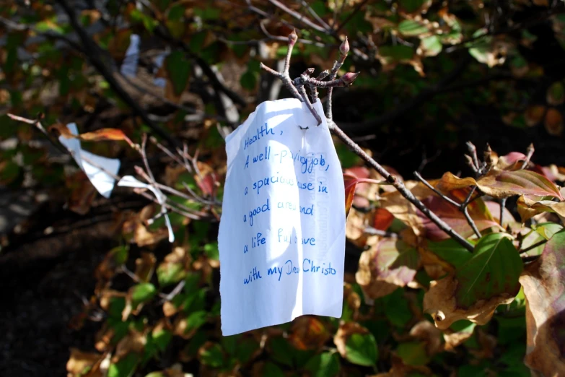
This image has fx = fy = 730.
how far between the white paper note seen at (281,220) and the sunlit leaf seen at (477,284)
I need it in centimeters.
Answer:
13.7 cm
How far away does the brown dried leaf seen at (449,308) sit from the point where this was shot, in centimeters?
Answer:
46.4 cm
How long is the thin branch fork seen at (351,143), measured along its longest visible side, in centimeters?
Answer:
16.9 cm
